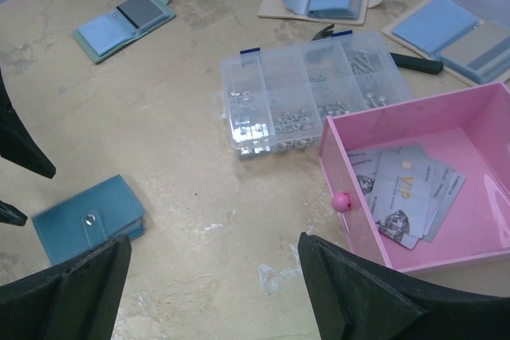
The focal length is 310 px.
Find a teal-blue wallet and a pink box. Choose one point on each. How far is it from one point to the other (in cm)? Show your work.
Teal-blue wallet: at (99, 215), depth: about 33.9 cm
Pink box: at (457, 122), depth: about 33.2 cm
Difference across the image: about 40.6 cm
Depth difference = 33.9 - 33.2 = 0.7 cm
Total distance = sqrt(difference across the image^2 + depth difference^2) = sqrt(40.6^2 + 0.7^2) = 40.6 cm
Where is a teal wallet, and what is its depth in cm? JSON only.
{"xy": [116, 28], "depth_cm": 51.8}
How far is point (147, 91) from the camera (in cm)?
45.2
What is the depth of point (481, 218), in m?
0.30
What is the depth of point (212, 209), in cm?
35.1
